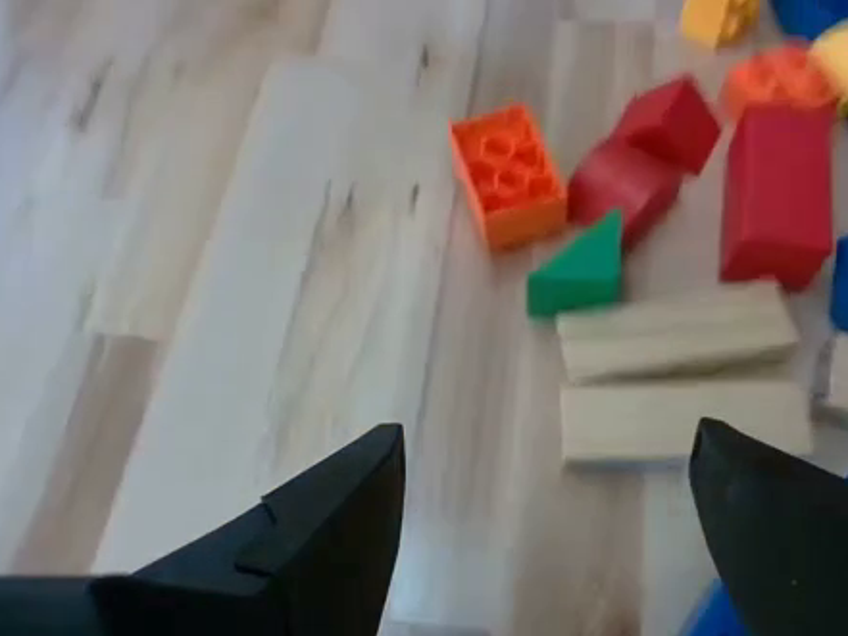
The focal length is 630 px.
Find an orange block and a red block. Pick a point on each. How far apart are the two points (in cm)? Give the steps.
Orange block: at (502, 158), depth ≈ 22.8 cm
Red block: at (779, 164), depth ≈ 20.9 cm
Difference across the image ≈ 9.3 cm
Depth difference = 22.8 - 20.9 = 1.9 cm
Distance = √(difference across the image² + depth difference²) = √(9.3² + 1.9²) = 9.5 cm
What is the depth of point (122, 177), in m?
0.264
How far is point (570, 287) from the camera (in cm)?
20.0
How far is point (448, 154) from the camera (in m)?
0.259
